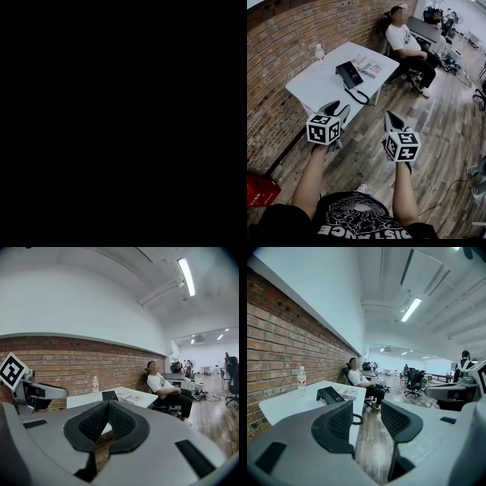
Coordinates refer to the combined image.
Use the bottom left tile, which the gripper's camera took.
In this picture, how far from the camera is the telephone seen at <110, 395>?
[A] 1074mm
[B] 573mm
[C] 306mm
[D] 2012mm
B
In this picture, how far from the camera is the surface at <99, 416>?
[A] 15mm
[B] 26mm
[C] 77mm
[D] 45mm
C
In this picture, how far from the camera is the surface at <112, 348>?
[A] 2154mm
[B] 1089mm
B
